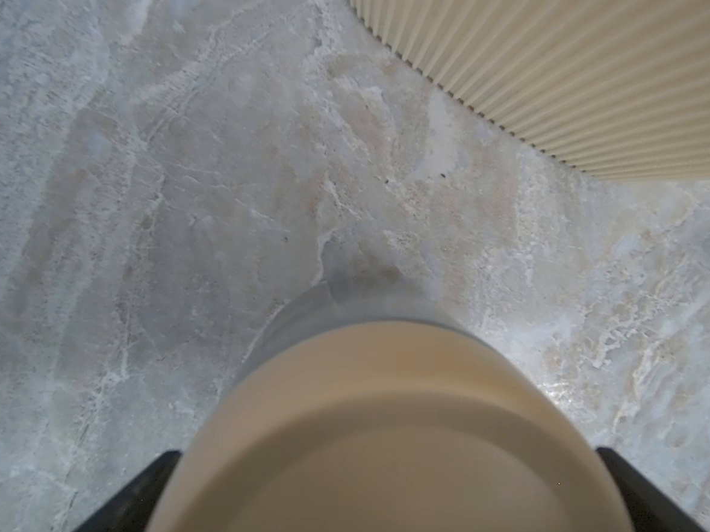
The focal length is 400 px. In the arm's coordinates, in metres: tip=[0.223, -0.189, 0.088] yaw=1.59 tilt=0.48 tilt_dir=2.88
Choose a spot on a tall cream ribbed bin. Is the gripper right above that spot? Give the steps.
Tall cream ribbed bin: pixel (703, 24)
Going straight down, the gripper lands at: (363, 365)
Offset right in the picture: about 0.057 m
Offset up in the picture: about 0.088 m
Picture right, in the arm's axes = (cos(yaw), sin(yaw)) = (cos(1.59), sin(1.59)) = (-0.019, 1.000)
Picture up, in the arm's axes = (-sin(yaw), cos(yaw)) = (-1.000, -0.019)
Move = offset right * picture right + offset up * picture up = 0.057 * (-0.019, 1.000) + 0.088 * (-1.000, -0.019) = (-0.089, 0.055) m
Goal = tip + move = (0.223, -0.189) + (-0.089, 0.055) = (0.134, -0.134) m
Length of the move = sqrt((-0.089)^2 + 0.055^2) = 0.105 m
Lined up (within 0.02 m)? 0.105 >= 0.02, so no
